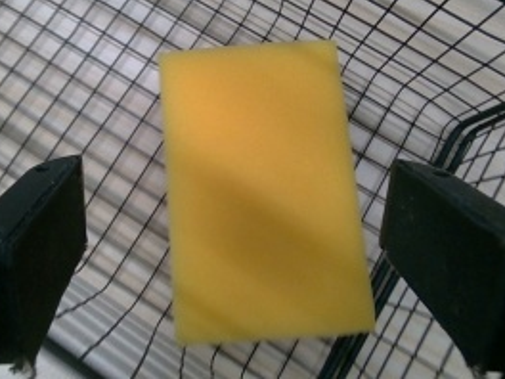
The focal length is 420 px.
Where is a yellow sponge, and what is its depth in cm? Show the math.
Pixel: (263, 186)
Edges: (258, 44), (275, 340)
Size in the image = sqrt((275 - 258)**2 + (340 - 44)**2) = 296 px
Real size ~ 10.7 cm
Distance = focal length * real size / size in the image = 420 * 10.7 / 296 = 15.2 cm
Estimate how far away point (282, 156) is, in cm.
15.2
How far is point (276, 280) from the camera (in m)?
0.142
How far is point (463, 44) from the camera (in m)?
0.196
